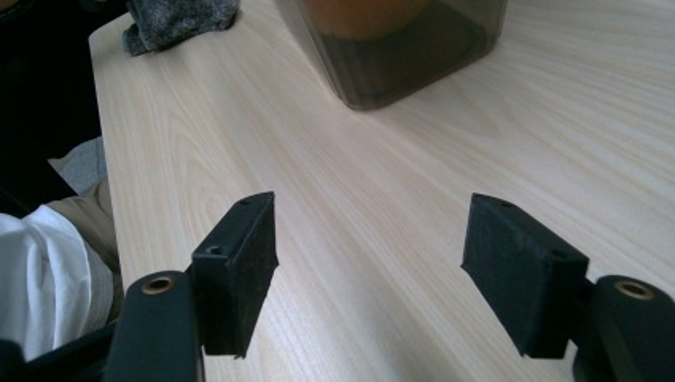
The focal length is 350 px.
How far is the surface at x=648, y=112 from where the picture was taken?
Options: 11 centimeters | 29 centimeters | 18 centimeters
18 centimeters
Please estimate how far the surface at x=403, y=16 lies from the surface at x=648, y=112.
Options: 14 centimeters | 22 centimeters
14 centimeters
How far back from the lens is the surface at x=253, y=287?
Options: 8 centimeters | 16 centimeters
8 centimeters
